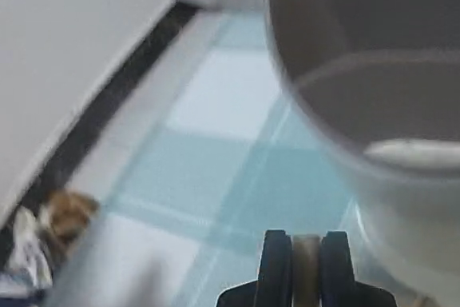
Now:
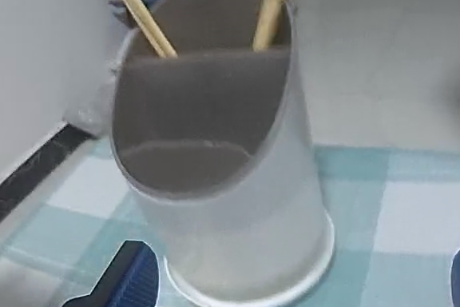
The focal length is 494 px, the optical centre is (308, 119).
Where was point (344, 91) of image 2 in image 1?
out of view
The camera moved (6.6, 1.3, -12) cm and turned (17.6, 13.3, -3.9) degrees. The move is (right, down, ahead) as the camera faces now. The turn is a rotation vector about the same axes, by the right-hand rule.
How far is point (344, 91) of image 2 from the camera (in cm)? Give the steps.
Match in image 1: out of view, so can't triangulate
Depth by eye ≈ 137.1 cm
